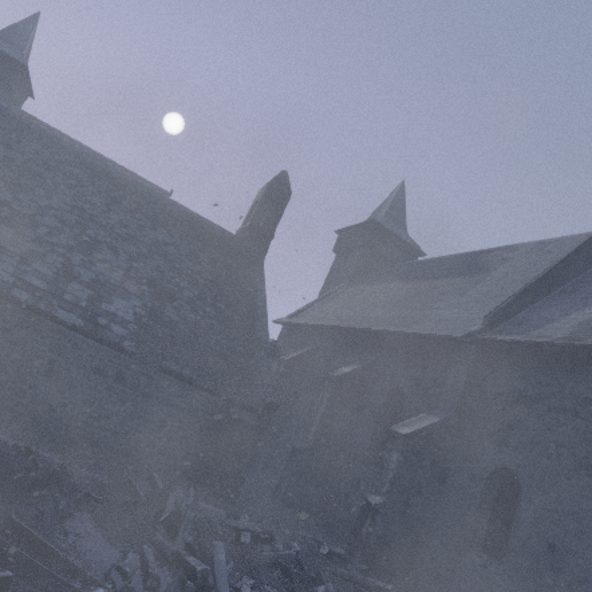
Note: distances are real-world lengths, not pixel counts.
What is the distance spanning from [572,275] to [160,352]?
1348 centimetres

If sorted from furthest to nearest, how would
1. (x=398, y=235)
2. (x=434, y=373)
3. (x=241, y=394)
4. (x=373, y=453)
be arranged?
(x=398, y=235)
(x=373, y=453)
(x=434, y=373)
(x=241, y=394)

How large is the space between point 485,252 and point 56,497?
62.5 ft

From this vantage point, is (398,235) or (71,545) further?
(398,235)

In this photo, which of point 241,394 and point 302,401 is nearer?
point 241,394

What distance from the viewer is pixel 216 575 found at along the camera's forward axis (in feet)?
24.8

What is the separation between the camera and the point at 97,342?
10921 millimetres

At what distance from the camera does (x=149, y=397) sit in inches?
453

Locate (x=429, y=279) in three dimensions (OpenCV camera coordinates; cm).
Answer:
(595, -86, 2048)

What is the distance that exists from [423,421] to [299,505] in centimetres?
568

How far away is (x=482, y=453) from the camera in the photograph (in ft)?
39.5

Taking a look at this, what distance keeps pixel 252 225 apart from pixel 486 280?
953 centimetres

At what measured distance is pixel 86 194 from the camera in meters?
14.5

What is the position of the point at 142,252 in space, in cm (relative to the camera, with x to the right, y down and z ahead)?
(-536, -153, 1430)

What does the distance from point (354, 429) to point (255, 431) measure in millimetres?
4806

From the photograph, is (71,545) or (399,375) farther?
(399,375)

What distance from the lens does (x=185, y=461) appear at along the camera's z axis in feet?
39.1

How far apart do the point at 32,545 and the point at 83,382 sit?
5831 millimetres

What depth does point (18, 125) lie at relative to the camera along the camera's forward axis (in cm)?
1513

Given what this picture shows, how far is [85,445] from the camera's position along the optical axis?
425 inches

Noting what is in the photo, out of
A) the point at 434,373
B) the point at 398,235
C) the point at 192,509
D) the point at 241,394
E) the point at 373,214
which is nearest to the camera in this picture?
the point at 192,509

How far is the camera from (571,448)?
34.2 ft

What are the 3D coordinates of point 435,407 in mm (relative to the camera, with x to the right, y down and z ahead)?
(3958, 3167, 13432)
